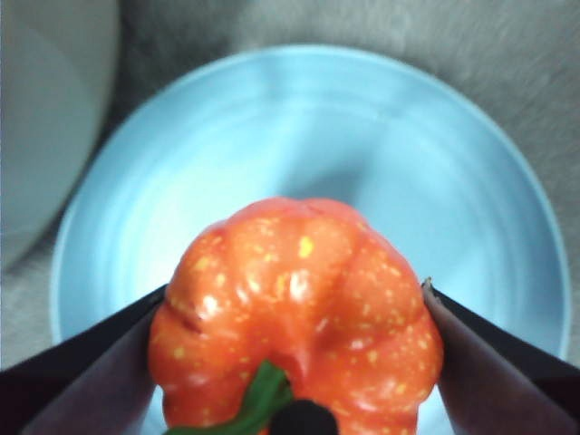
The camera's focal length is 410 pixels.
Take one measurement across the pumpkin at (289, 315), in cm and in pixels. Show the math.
Real size: about 6.7 cm
Edge pixels: (155, 315), (430, 316)
Size in the image = sqrt((430 - 155)^2 + (316 - 315)^2) = 275 px
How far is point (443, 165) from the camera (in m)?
0.175
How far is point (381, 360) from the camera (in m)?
0.087
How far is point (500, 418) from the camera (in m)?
0.089
